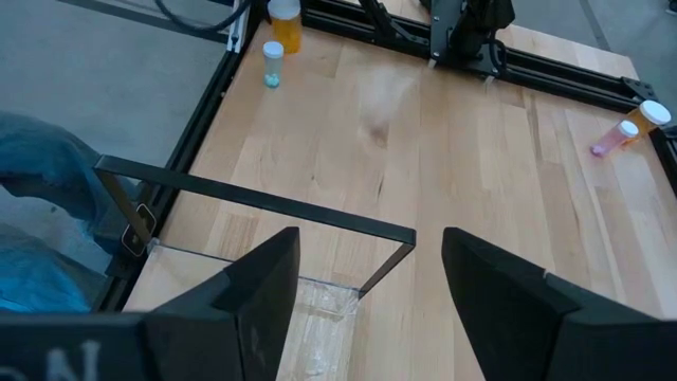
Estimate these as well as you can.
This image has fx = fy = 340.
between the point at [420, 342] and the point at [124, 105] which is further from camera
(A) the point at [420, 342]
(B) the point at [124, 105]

B

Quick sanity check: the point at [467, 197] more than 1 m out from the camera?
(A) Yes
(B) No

B

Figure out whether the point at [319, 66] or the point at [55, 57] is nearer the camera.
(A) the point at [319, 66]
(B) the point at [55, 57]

A

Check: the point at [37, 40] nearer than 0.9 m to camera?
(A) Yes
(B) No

B

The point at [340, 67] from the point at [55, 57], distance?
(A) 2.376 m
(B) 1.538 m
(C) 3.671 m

B

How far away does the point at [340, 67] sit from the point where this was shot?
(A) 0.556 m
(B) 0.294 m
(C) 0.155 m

A

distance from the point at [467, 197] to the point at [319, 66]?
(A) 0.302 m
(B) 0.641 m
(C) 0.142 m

A

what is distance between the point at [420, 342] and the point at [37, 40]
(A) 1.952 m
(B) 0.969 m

A

